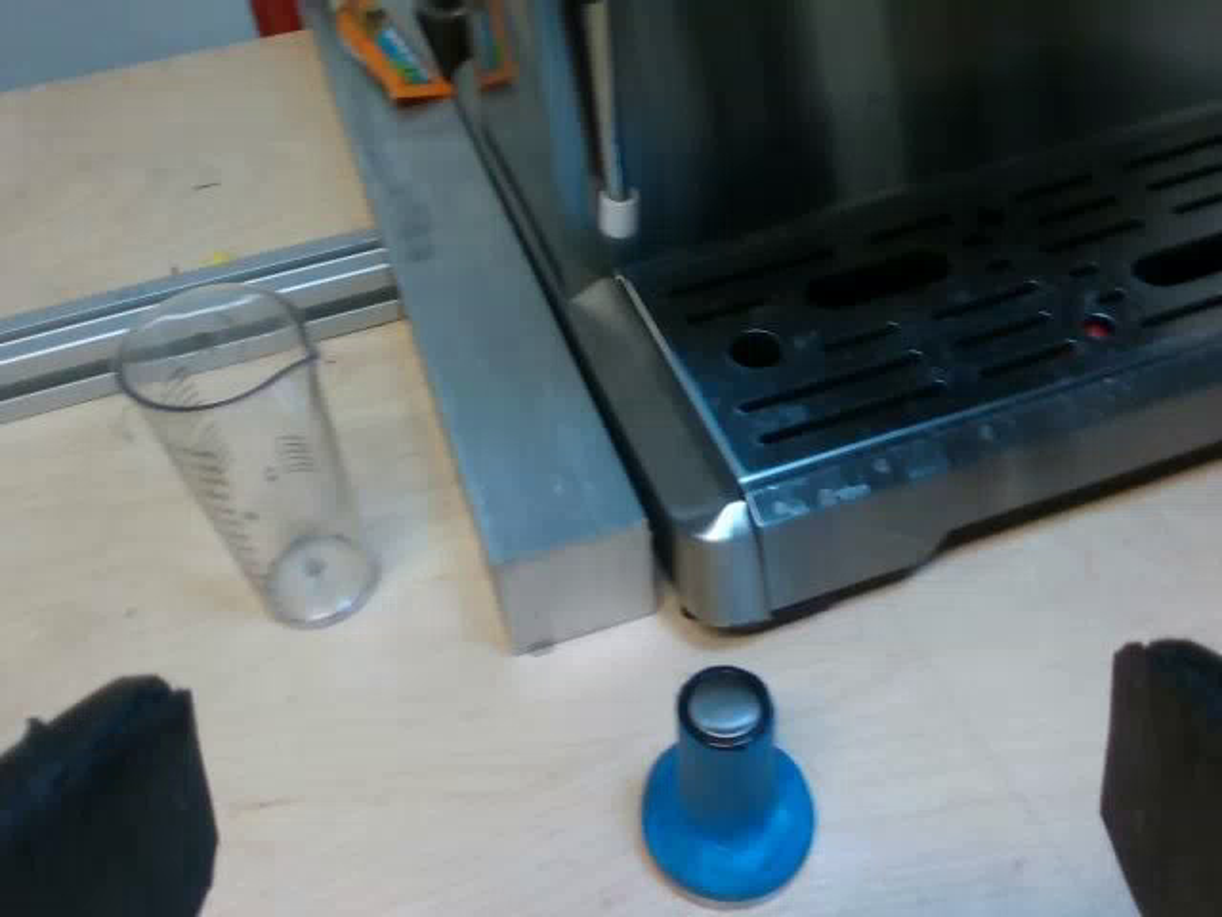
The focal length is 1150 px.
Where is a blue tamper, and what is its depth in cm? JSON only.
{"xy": [726, 793], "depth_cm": 30.2}
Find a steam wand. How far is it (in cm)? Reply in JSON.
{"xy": [608, 115], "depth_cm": 38.1}
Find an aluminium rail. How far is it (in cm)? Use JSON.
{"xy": [73, 352], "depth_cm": 46.8}
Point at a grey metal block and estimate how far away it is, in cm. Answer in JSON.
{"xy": [516, 440], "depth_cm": 38.5}
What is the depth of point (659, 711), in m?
0.373
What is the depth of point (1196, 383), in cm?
38.3
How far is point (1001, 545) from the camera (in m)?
0.407
